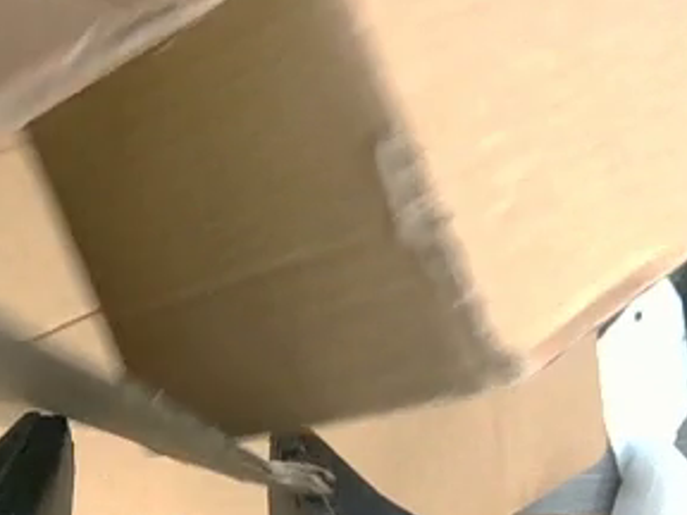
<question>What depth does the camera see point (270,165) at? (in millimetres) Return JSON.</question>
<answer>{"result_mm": 119}</answer>
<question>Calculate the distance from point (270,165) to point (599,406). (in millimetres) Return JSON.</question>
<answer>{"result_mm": 449}</answer>
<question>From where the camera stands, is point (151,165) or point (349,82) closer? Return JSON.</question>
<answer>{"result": "point (349,82)"}</answer>
